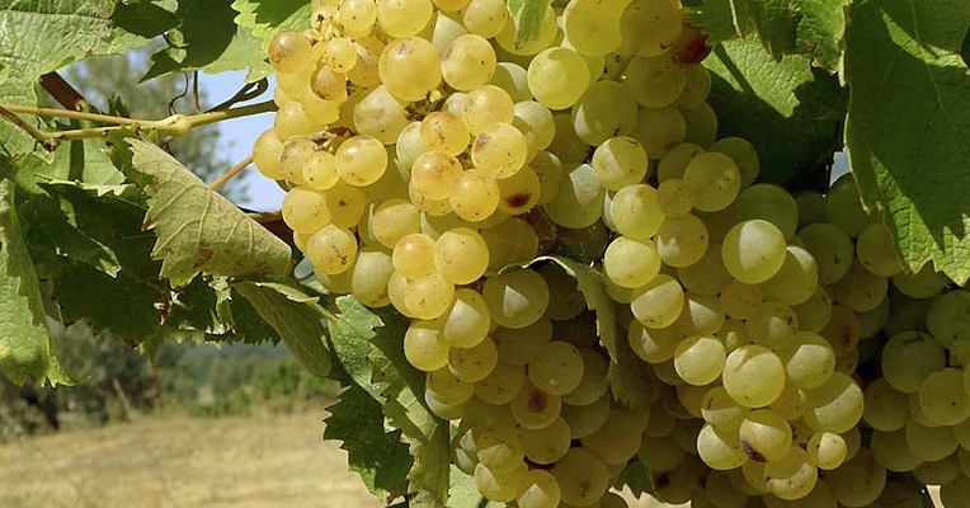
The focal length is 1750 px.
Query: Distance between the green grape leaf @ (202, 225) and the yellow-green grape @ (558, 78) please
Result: 0.114 m
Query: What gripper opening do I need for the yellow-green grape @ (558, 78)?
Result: 0.015 m
